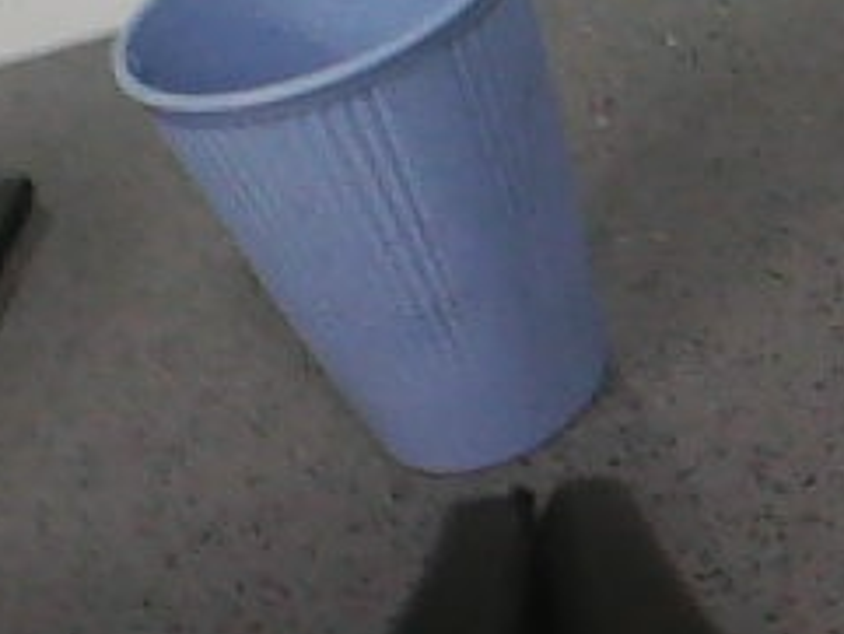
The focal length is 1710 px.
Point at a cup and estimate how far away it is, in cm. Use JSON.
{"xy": [344, 78], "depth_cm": 29.1}
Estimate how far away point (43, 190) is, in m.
0.52
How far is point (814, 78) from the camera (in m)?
0.44
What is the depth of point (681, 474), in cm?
33.8
